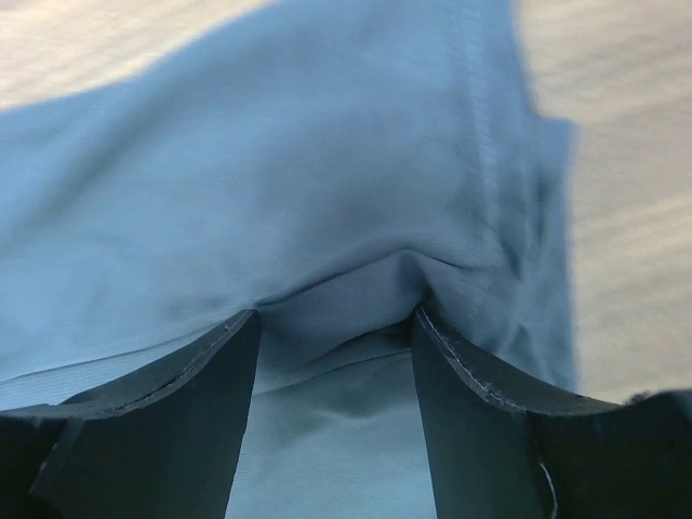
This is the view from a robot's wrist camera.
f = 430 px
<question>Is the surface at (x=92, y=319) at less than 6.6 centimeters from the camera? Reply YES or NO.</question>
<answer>NO.</answer>
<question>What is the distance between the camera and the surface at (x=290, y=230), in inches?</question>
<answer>5.8 inches.</answer>
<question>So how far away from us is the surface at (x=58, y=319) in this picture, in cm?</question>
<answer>16.0 centimeters.</answer>
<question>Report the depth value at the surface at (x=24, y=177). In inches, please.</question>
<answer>6.0 inches.</answer>
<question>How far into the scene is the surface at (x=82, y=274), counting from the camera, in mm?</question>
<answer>157 millimeters.</answer>
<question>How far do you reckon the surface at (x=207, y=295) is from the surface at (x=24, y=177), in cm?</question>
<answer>7.7 centimeters.</answer>
